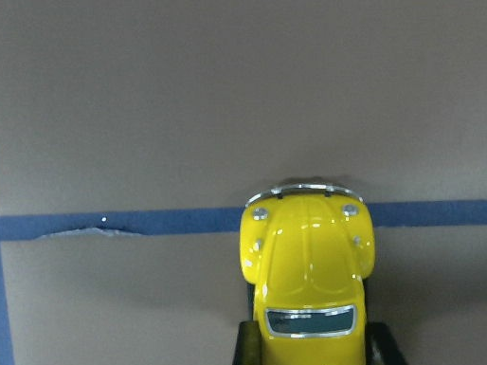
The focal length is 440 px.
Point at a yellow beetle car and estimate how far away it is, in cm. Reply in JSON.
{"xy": [306, 232], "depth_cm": 14.6}
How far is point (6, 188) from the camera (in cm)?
17.0
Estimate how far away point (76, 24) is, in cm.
16.1
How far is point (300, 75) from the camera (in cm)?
16.4
